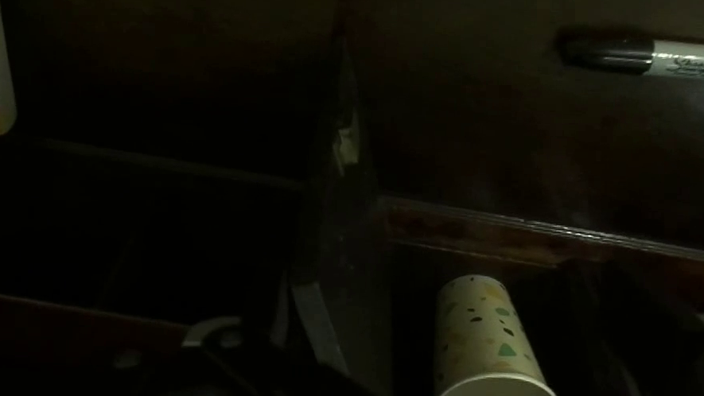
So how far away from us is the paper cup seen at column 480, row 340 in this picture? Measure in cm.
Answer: ~40.6 centimeters
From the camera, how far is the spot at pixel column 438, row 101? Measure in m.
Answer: ~0.391 meters
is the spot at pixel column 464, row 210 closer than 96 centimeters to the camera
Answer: Yes
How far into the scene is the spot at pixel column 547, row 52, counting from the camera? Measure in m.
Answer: ~0.369 meters
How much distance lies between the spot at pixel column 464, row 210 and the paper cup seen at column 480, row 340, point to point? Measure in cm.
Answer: ~9.7 centimeters
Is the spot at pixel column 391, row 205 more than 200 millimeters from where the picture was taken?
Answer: Yes
